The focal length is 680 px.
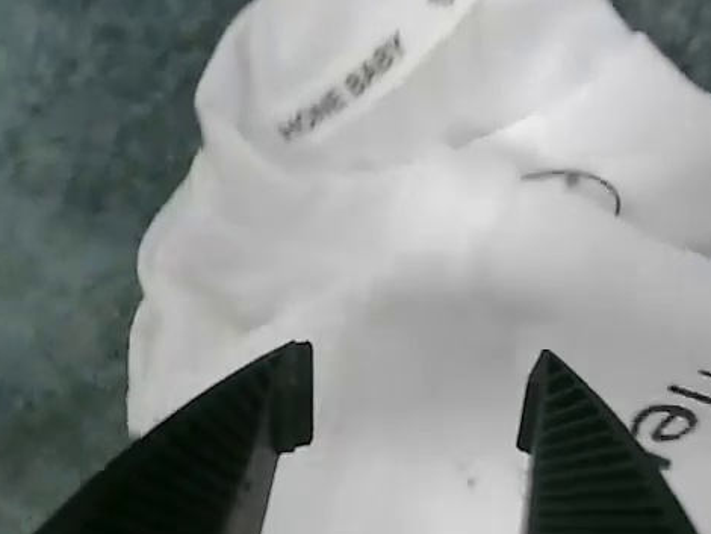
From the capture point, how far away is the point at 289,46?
11.7 centimetres

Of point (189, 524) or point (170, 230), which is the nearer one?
point (189, 524)

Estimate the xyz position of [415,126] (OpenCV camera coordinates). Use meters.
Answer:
(0.011, -0.026, 0.126)

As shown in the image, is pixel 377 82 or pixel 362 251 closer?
pixel 377 82

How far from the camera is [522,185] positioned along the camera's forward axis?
0.441ft

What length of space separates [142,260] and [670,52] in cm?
11.5

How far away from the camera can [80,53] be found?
0.444 ft

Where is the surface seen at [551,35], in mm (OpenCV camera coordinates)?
(34, -41, 119)

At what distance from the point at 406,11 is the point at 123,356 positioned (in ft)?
0.332

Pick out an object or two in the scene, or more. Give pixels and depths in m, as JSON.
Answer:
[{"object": "white shirt", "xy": [377, 162], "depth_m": 0.131}]

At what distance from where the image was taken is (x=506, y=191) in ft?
0.441

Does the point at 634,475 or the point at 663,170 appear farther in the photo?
the point at 663,170

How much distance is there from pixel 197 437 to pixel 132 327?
62 millimetres

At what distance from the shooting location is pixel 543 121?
12.9 centimetres

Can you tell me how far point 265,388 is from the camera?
4.57 inches

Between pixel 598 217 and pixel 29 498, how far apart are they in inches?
6.09

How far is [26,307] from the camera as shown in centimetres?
15.6

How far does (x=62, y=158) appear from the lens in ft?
0.470
